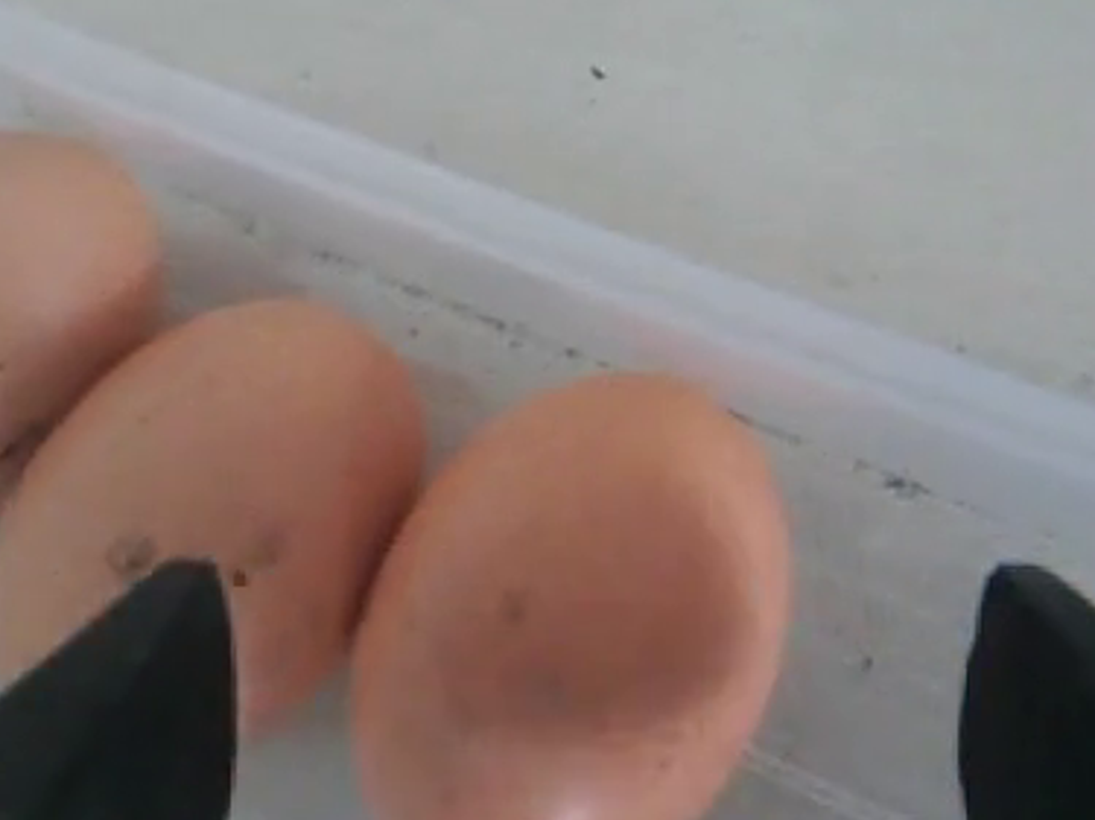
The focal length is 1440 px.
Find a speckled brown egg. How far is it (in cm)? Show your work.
Pixel: (252, 445)
Edge pixels: (47, 442), (369, 581)
Span in the image = √((369 - 47)² + (581 - 442)²) = 351 px
Physical span ≈ 3.9 cm
Depth = focal length × physical span / span in the image = 1440 × 3.9 / 351 = 16.0 cm
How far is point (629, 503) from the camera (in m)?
0.145
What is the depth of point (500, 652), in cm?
14.3
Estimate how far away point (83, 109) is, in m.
0.214
